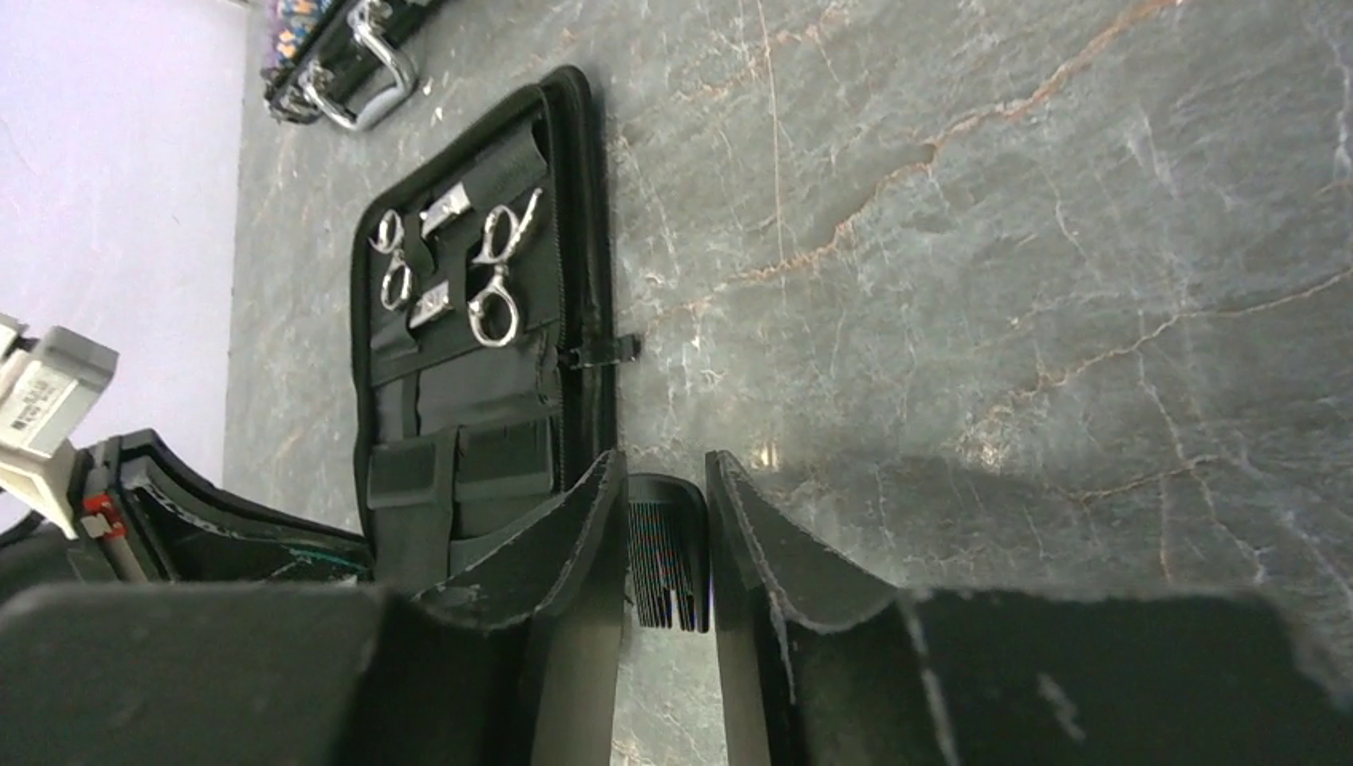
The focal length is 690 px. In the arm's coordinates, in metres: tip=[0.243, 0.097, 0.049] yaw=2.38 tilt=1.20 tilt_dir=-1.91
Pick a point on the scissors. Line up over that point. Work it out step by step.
Scissors: at (490, 256)
Where the gripper would land: (787, 465)
Offset right in the picture ≈ -0.131 m
Offset up in the picture ≈ 0.084 m
Picture right, in the arm's axes = (cos(yaw), sin(yaw)) = (cos(2.38), sin(2.38)) = (-0.724, 0.690)
Picture up, in the arm's axes = (-sin(yaw), cos(yaw)) = (-0.690, -0.724)
Move = offset right · picture right + offset up · picture up = -0.131 · (-0.724, 0.690) + 0.084 · (-0.690, -0.724) = (0.037, -0.151) m
New position = tip + move = (0.243, 0.097) + (0.037, -0.151) = (0.280, -0.054) m
Distance to move = √(0.037² + (-0.151)²) = 0.155 m
Lined up before moving (within 0.02 m)? 0.155 ≥ 0.02, so no
